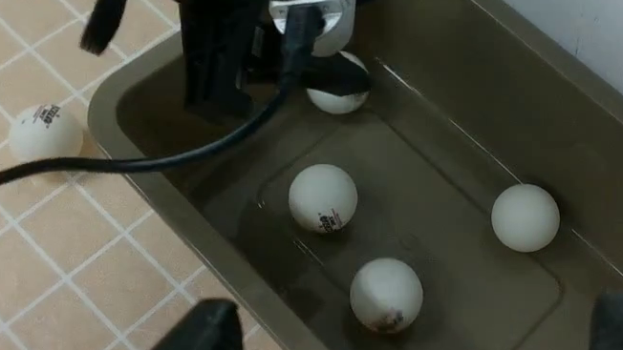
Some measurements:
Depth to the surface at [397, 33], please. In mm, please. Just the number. 559
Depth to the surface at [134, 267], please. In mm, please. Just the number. 509
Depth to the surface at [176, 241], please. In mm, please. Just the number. 517
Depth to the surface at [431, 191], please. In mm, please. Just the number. 538
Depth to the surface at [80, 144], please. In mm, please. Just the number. 526
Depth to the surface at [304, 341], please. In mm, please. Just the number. 397
